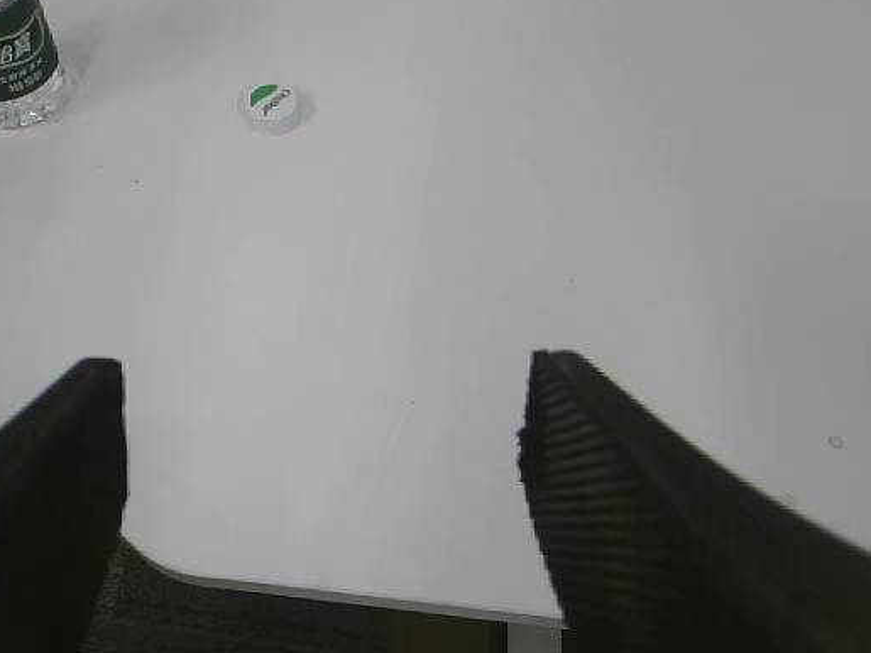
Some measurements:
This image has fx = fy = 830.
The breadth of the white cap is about 3 cm.
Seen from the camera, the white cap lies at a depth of 45 cm.
